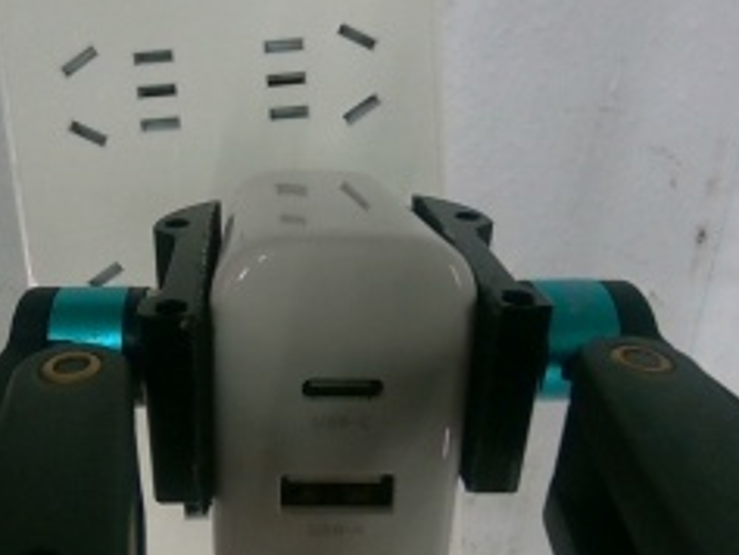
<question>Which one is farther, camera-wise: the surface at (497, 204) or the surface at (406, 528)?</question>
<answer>the surface at (497, 204)</answer>
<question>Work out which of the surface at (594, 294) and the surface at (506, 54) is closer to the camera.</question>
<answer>the surface at (594, 294)</answer>
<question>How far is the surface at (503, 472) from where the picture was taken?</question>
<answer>7.1 cm</answer>
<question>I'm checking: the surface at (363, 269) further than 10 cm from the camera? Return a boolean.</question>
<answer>false</answer>
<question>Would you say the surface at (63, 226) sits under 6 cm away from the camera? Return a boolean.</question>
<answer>false</answer>
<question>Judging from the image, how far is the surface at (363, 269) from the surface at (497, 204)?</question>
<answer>11.6 cm</answer>
